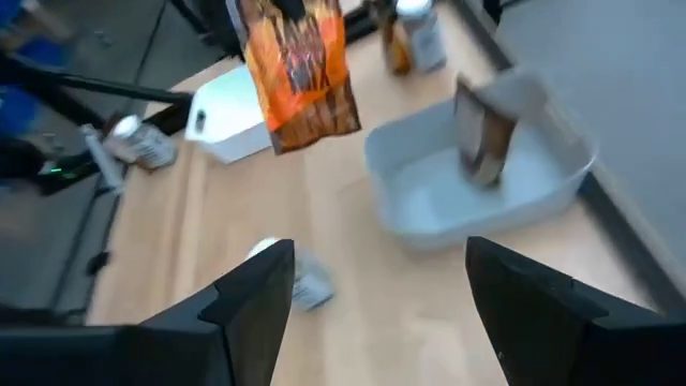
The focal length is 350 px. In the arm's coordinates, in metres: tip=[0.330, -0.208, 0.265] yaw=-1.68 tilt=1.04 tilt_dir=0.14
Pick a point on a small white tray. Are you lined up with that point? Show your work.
Small white tray: pixel (436, 209)
Where the gripper would land if lowered vertically: (471, 378)
Gap right in the image ≈ -0.003 m
Gap up in the image ≈ 0.174 m
Image right, in the arm's axes = (cos(yaw), sin(yaw)) = (cos(-1.68), sin(-1.68)) = (-0.109, -0.994)
Image up, in the arm's axes = (-sin(yaw), cos(yaw)) = (0.994, -0.109)
Move = gap right × image right + gap up × image up = -0.003 × (-0.109, -0.994) + 0.174 × (0.994, -0.109) = (0.173, -0.016) m
New position = tip + move = (0.330, -0.208) + (0.173, -0.016) = (0.503, -0.224) m
Length of the move = √(0.173² + (-0.016)²) = 0.174 m
Lined up (within 0.02 m)? 0.174 ≥ 0.02, so no
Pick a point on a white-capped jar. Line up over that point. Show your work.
White-capped jar: pixel (422, 49)
Where the gripper would land if lowered vertically: (471, 378)
Gap right in the image ≈ 0.024 m, ignoring height (the point only appears left of the landing spot because of the viewpoint)
Gap up in the image ≈ 0.400 m
Image right, in the arm's axes = (cos(yaw), sin(yaw)) = (cos(-1.68), sin(-1.68)) = (-0.109, -0.994)
Image up, in the arm's axes = (-sin(yaw), cos(yaw)) = (0.994, -0.109)
Move = gap right × image right + gap up × image up = 0.024 × (-0.109, -0.994) + 0.400 × (0.994, -0.109) = (0.395, -0.067) m
New position = tip + move = (0.330, -0.208) + (0.395, -0.067) = (0.725, -0.275) m
Length of the move = √(0.395² + (-0.067)²) = 0.401 m
Lined up before the move (within 0.02 m)? 0.401 ≥ 0.02, so no
